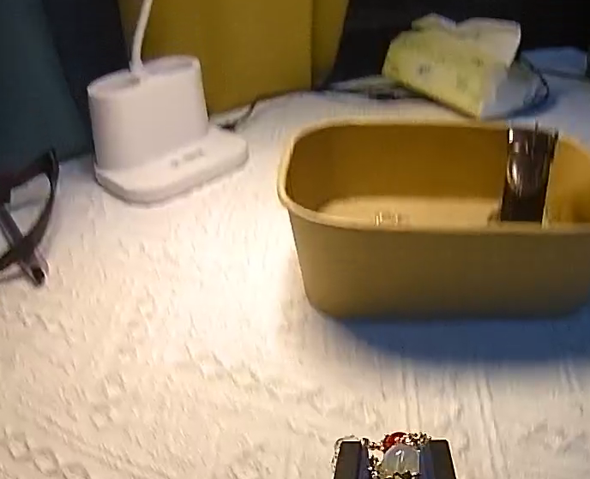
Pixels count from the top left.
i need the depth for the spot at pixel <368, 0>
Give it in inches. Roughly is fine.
The camera is separated from the spot at pixel <368, 0> by 21 inches.
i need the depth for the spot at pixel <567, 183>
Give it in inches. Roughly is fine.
The camera is separated from the spot at pixel <567, 183> by 11 inches.
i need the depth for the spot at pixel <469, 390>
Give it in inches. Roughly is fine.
The camera is separated from the spot at pixel <469, 390> by 8 inches.
